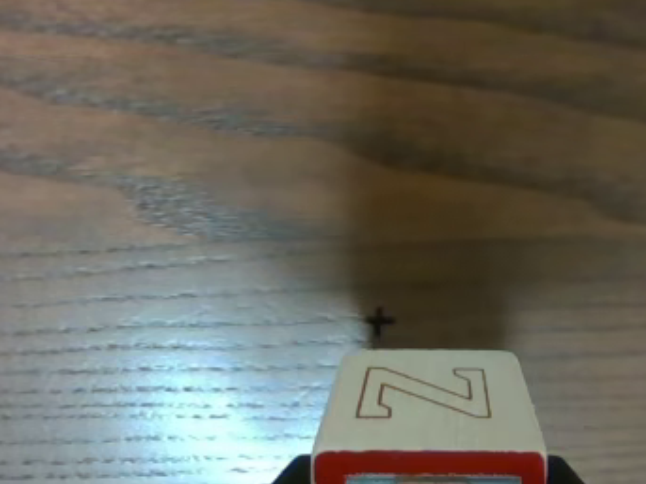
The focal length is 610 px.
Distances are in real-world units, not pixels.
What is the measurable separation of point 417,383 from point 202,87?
7.1 centimetres

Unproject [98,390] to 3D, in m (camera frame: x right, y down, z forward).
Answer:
(-0.047, 0.032, 0.137)

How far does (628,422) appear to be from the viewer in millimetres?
126

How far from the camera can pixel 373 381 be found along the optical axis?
0.294 feet

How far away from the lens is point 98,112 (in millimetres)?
127

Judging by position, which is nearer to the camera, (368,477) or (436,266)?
(368,477)

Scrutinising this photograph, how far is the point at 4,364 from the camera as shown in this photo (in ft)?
0.45

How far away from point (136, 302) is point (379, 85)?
0.217 ft

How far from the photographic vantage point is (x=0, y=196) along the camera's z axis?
0.13 meters

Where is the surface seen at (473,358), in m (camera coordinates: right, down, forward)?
(0.024, 0.019, 0.095)

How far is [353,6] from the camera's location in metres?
0.12

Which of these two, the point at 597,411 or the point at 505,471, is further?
the point at 597,411

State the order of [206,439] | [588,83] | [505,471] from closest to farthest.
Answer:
1. [505,471]
2. [588,83]
3. [206,439]

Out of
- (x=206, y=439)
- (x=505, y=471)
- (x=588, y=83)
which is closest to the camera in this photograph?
(x=505, y=471)

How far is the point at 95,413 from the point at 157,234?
0.138 ft

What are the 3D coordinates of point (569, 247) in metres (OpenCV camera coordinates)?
(0.051, 0.001, 0.121)

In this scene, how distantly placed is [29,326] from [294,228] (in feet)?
0.19

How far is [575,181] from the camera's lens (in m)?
0.12

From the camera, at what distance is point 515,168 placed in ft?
0.39

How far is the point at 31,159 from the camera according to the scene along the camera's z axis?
0.13 metres

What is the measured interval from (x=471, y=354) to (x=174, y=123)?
7.3cm
